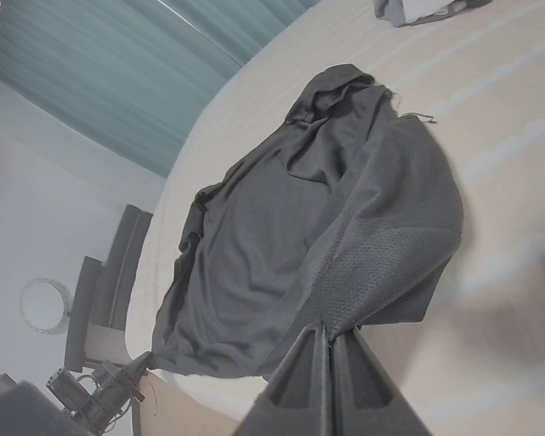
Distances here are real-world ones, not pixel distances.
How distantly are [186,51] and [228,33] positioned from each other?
337 mm

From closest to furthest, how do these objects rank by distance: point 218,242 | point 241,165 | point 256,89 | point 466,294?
point 466,294 < point 218,242 < point 241,165 < point 256,89

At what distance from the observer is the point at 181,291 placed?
411 millimetres

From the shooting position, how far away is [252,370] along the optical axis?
212 mm

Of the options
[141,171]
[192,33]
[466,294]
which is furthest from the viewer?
[141,171]

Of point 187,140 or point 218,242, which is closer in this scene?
point 218,242

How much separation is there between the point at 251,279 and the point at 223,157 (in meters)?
0.37

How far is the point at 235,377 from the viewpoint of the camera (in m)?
0.23

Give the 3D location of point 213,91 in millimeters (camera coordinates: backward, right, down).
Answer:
(-1602, -506, -981)

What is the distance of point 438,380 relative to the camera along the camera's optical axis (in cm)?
9.4

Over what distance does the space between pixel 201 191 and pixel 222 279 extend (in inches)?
8.50

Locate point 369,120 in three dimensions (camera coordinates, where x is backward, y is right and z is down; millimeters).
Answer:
(-214, 104, -109)

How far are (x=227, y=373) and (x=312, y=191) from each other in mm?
245

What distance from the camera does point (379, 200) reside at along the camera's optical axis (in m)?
0.13

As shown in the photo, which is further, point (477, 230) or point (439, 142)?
point (439, 142)

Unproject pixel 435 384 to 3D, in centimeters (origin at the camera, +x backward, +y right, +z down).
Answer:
(-9.5, 9.7, 11.0)

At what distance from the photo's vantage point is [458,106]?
14.0 centimetres

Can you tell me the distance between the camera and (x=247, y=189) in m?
0.36

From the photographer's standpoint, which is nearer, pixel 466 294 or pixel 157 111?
pixel 466 294

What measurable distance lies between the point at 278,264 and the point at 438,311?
0.541 ft

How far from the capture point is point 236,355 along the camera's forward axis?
9.23 inches

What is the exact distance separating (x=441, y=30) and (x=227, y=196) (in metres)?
0.44

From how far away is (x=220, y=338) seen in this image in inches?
10.85
